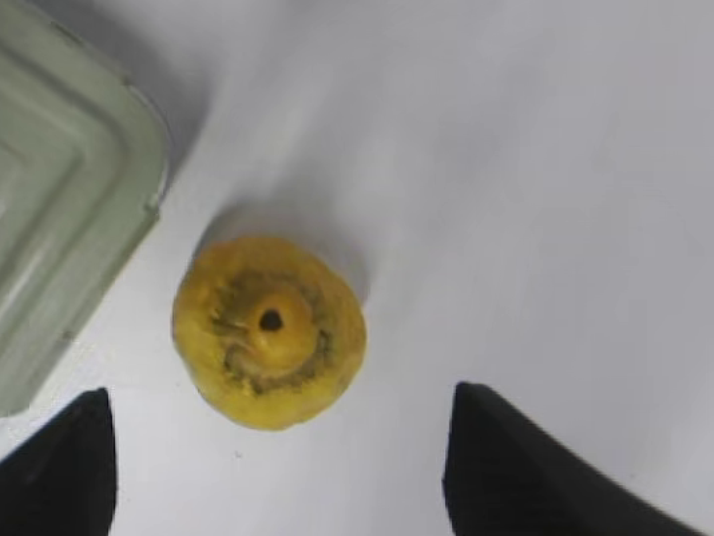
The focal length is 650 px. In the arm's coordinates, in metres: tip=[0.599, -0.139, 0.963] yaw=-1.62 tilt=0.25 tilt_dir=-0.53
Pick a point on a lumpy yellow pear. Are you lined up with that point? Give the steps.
Lumpy yellow pear: at (269, 333)
Where the gripper would land: (249, 334)
Offset right in the image ≈ 0.006 m
Offset up in the image ≈ 0.000 m
Image right, in the arm's axes = (cos(yaw), sin(yaw)) = (cos(-1.62), sin(-1.62)) = (-0.049, -0.999)
Image up, in the arm's axes = (-sin(yaw), cos(yaw)) = (0.999, -0.049)
Move = offset right · image right + offset up · image up = 0.006 · (-0.049, -0.999) + 0.000 · (0.999, -0.049) = (0.000, -0.006) m
New position = tip + move = (0.599, -0.139) + (0.000, -0.006) = (0.599, -0.145) m
Distance to move = √(0.000² + (-0.006)²) = 0.006 m
Lined up (within 0.02 m)? 0.006 < 0.02, so yes
